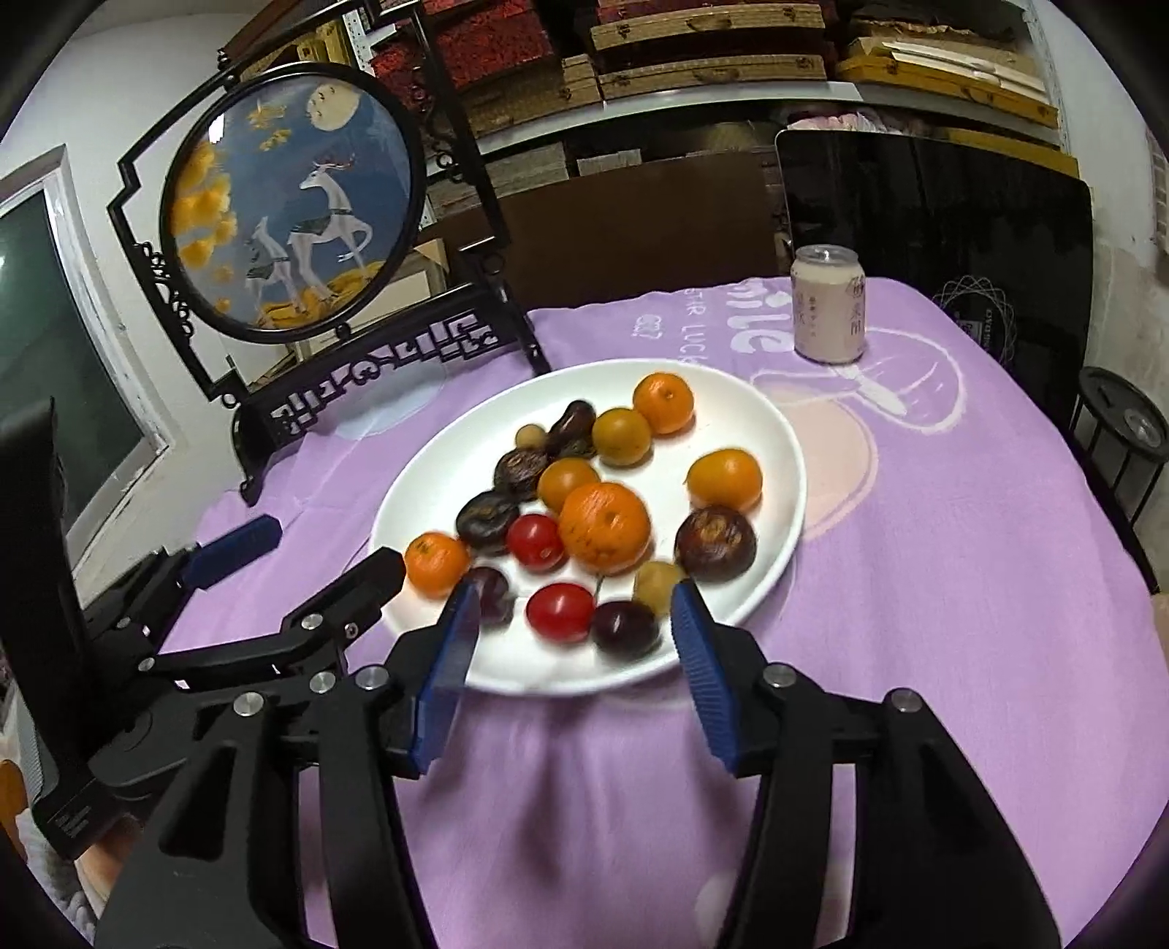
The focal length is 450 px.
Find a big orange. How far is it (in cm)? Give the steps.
Pixel: (605, 526)
Edges: (588, 483), (623, 573)
Size in pixels = sqrt((623 - 588)^2 + (573 - 483)^2) = 97 px
Physical size: about 4.7 cm
Depth = focal length * physical size / size in pixels = 450 * 4.7 / 97 = 21.8 cm
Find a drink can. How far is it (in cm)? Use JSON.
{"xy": [830, 304], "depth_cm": 29.0}
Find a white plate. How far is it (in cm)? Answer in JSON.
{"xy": [775, 439], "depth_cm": 23.7}
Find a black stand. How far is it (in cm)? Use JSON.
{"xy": [293, 198], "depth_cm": 31.4}
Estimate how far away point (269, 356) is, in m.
1.216
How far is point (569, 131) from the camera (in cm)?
85.7
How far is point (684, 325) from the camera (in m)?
0.438
